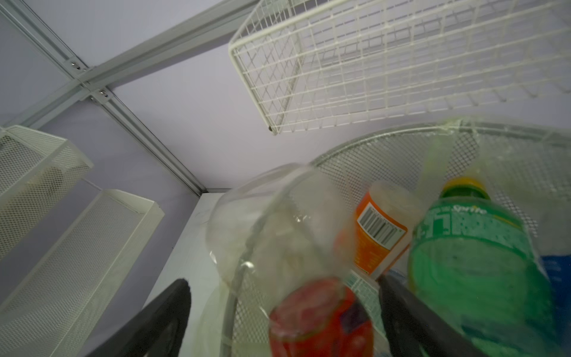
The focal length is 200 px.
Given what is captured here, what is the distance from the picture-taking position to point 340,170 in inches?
7.81

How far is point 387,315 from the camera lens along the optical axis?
0.09 m

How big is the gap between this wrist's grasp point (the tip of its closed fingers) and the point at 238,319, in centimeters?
6.7

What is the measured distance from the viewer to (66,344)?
1.005 feet

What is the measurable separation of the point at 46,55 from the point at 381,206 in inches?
25.42

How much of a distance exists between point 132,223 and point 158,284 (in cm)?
16.5

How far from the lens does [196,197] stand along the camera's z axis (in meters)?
0.71

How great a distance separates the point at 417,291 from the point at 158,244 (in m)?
0.65

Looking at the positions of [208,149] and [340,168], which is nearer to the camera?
[340,168]

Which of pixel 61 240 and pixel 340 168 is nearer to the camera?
pixel 340 168

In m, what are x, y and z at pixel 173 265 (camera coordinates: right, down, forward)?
(-0.295, 0.236, 0.542)

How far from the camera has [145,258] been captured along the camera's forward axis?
1.778 feet

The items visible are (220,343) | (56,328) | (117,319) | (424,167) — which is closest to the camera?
(220,343)

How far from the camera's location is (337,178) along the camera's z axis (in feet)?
0.66

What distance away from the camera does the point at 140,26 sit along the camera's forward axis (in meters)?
0.33

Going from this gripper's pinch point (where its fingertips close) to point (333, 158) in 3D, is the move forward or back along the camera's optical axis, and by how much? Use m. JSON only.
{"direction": "forward", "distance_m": 0.097}

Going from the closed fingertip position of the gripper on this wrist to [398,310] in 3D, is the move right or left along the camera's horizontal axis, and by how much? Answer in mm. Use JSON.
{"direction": "right", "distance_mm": 46}

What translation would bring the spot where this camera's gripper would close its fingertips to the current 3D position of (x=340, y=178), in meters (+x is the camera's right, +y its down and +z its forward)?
(0.059, -0.044, 0.108)

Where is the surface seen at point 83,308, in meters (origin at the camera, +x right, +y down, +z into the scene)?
(-0.315, 0.202, 0.317)

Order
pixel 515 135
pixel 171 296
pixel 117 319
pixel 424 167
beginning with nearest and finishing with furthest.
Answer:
1. pixel 171 296
2. pixel 515 135
3. pixel 424 167
4. pixel 117 319

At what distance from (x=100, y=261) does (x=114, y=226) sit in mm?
70

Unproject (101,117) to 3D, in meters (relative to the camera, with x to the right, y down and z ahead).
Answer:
(-0.430, -0.121, 0.477)

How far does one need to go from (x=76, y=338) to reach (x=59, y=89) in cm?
43.7

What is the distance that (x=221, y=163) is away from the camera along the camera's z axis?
578 millimetres

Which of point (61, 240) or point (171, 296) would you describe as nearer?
point (171, 296)

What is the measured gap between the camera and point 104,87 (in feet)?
1.49

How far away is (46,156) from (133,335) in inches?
16.53
